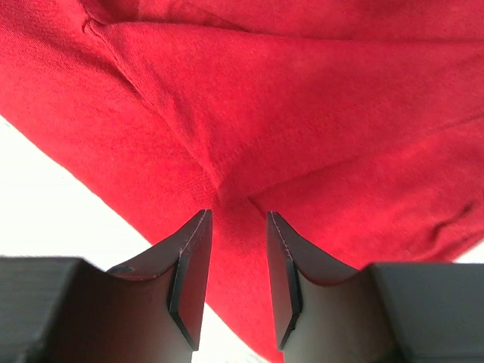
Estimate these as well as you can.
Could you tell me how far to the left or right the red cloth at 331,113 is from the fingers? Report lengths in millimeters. 48 millimeters right
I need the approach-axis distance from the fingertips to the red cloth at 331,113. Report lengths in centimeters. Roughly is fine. 4 centimeters
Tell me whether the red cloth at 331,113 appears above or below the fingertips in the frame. above
